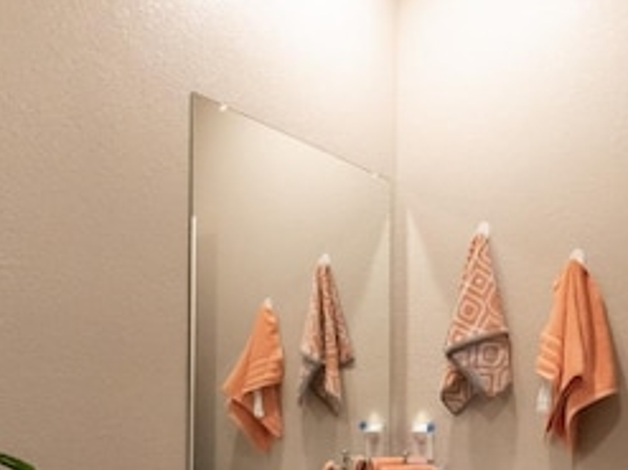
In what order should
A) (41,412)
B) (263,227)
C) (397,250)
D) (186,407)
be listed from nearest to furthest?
(41,412) → (186,407) → (263,227) → (397,250)

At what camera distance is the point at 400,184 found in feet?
8.47

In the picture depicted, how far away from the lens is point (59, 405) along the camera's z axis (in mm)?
1462

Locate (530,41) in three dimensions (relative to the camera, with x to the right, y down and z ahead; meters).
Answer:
(0.61, -0.54, 2.39)

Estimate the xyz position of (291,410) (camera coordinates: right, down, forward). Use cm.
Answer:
(-7, 48, 204)

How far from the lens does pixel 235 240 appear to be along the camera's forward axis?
76.9 inches

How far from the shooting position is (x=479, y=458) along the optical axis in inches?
86.9

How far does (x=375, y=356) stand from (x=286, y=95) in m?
0.82

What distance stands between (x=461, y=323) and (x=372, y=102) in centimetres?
77

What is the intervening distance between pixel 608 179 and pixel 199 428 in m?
1.27

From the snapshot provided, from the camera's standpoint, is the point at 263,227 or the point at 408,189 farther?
the point at 408,189

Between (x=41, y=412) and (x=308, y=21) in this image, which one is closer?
(x=41, y=412)

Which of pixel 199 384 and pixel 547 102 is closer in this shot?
pixel 199 384

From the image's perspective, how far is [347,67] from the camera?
242 cm

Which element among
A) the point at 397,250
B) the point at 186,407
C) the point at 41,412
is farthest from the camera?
the point at 397,250

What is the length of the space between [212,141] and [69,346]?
656 millimetres

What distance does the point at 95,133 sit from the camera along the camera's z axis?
1.64m

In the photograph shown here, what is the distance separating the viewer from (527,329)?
2.20 meters

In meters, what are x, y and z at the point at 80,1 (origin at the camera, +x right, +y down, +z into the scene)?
(-0.50, -0.48, 1.66)

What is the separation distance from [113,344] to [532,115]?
1.40 meters

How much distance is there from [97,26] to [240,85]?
44cm

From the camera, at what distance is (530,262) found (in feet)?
7.34

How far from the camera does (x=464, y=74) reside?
8.22ft
